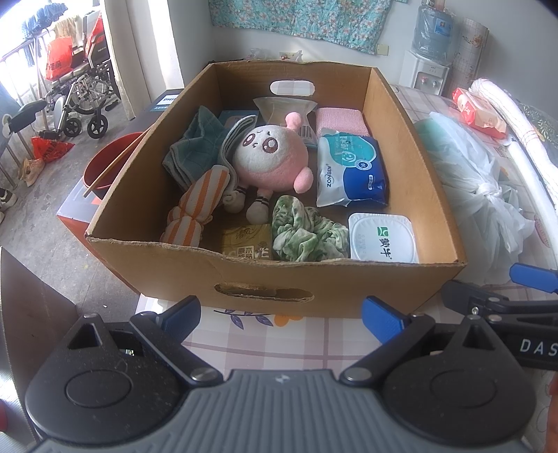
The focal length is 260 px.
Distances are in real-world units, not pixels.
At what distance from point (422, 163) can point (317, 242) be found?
12.4 centimetres

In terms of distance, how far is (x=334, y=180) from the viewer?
28.5cm

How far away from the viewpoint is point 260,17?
4.254 feet

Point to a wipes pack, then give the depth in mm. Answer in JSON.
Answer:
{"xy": [350, 167], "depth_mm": 295}

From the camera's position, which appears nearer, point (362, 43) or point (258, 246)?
point (258, 246)

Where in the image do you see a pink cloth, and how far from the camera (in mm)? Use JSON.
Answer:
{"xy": [340, 120], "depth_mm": 381}

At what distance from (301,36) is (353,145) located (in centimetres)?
168.3

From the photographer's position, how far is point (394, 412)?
44 millimetres

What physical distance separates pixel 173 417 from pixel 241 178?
11.20 inches

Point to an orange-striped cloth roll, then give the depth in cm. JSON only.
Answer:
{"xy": [195, 209], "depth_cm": 26.0}

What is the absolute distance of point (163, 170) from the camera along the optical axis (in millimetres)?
265

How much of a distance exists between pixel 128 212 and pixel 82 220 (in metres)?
0.295

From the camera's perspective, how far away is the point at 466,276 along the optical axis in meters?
0.243

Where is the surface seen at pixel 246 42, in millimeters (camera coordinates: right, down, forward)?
(-255, -1420, 1485)

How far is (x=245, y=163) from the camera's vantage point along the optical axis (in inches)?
11.44

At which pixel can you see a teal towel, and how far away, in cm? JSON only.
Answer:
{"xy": [195, 150], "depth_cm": 29.5}

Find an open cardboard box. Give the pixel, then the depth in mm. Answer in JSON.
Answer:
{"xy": [314, 278], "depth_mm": 170}

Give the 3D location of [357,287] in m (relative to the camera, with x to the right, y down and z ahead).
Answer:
(0.054, 0.034, 0.175)

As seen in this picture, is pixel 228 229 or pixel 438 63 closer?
pixel 228 229

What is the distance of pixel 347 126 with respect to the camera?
366 mm

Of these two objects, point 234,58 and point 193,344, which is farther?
point 234,58

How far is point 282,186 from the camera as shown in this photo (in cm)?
29.4

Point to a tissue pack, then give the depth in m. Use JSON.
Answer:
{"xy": [246, 242], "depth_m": 0.256}
